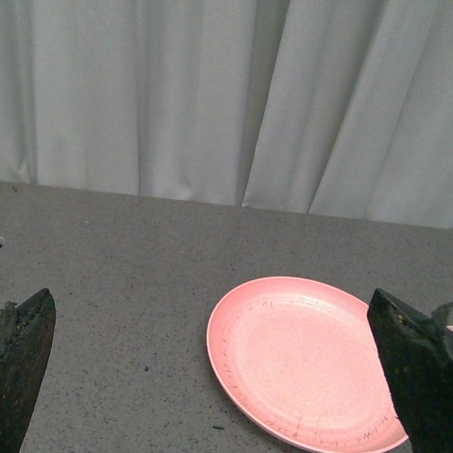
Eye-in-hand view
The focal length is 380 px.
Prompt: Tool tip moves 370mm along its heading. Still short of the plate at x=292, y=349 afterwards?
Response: no

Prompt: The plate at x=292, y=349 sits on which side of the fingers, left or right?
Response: right

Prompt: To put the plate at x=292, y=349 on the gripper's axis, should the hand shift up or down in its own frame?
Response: down

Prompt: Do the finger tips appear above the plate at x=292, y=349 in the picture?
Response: yes

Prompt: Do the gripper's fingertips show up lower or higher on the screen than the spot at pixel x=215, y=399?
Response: higher

